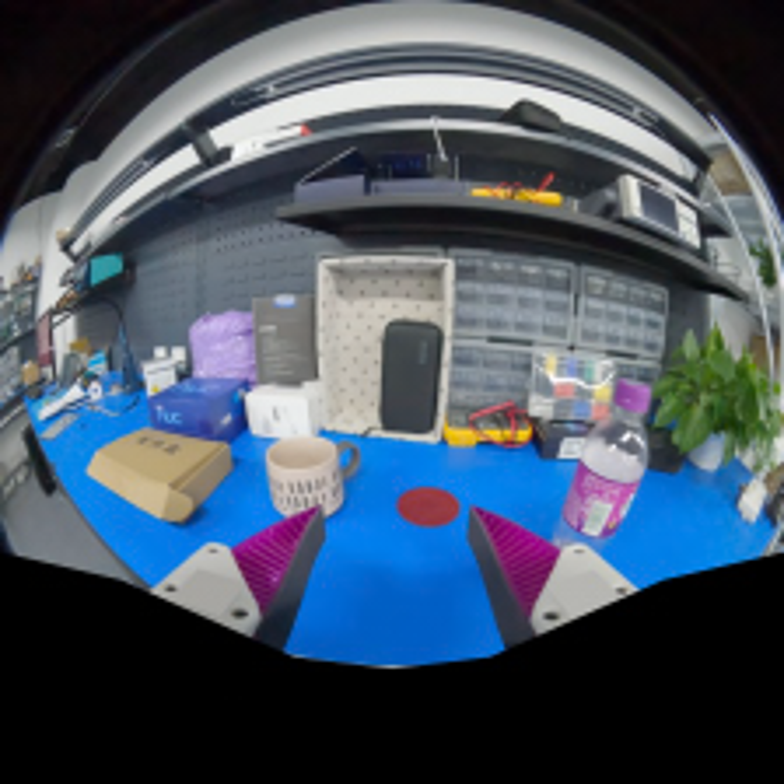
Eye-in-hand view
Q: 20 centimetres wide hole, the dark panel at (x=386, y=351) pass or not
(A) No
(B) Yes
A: B
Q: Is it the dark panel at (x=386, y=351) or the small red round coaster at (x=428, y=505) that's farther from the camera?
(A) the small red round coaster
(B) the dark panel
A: B
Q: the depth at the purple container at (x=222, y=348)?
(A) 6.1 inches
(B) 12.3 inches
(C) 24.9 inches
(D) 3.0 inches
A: C
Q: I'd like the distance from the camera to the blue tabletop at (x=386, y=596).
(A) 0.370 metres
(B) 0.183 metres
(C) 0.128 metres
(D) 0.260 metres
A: D
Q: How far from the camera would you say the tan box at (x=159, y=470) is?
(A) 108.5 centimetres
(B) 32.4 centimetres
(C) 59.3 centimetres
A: B
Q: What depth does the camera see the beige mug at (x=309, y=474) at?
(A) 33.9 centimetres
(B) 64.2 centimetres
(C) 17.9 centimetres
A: A
